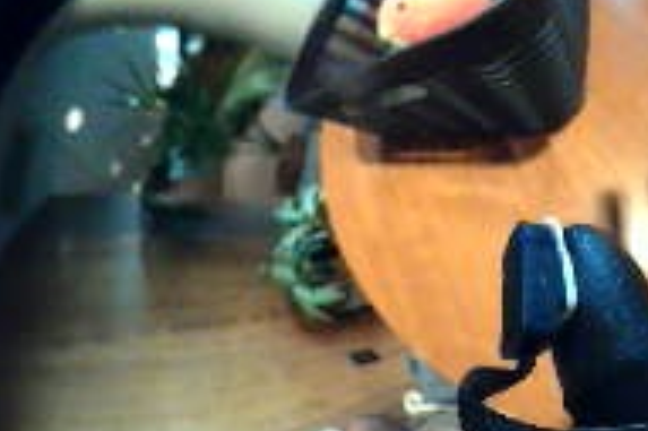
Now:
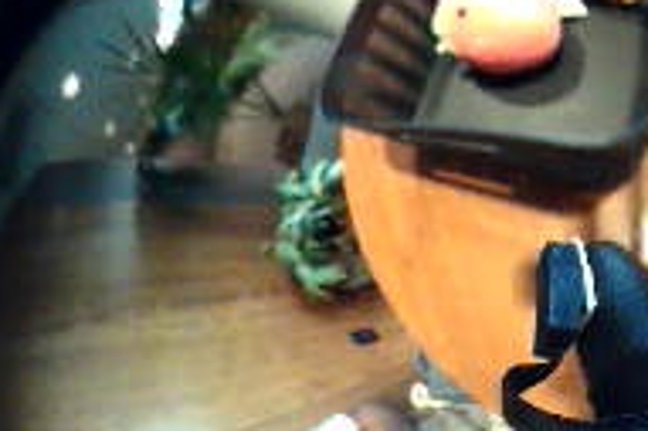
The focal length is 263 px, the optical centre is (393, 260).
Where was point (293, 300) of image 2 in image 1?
[293, 324]
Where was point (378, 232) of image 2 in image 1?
[353, 227]
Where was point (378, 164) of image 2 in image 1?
[347, 158]
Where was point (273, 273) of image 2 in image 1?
[273, 299]
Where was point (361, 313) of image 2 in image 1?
[361, 335]
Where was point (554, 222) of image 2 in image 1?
[516, 177]
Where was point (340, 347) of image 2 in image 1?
[340, 368]
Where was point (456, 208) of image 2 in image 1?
[421, 187]
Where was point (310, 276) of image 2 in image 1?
[307, 297]
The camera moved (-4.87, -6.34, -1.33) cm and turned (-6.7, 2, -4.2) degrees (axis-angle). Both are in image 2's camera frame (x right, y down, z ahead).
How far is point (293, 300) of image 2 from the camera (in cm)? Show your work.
Match in image 1: (293, 324)
Lens distortion: small
With the camera's turn undone = (293, 324) rotated by (6.7, -2, 4.2) degrees = (281, 285)
Shift in y = 285 - 300 = -15 px
Pixels from centre = 285 - 260 = 25 px
Depth = (focal length * move down - pixels from centre * move ahead) / shift = (263 * (-6.34) - 25 * (-1.33)) / (-15) = (-1667.42 - (-33.25)) / (-15) = -1634.17 / (-15) = 108.9 cm
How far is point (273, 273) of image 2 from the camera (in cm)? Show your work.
Match in image 1: (273, 299)
Lens distortion: too large to triangulate
Depth by eye ≈ 125.4 cm
